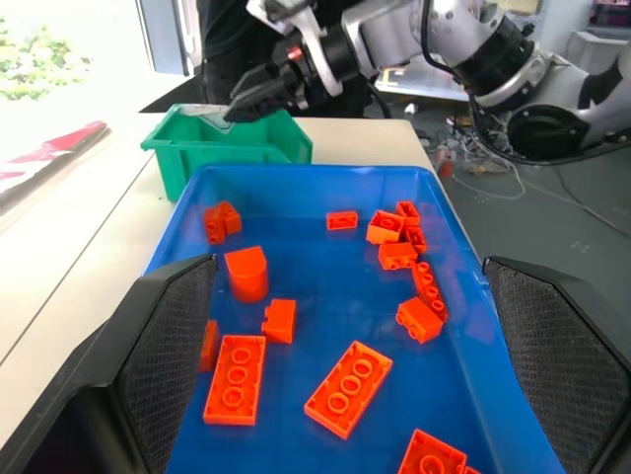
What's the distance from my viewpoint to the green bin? 38.8 cm
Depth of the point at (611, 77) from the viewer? 28.6 cm
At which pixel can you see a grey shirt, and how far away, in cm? Not in frame
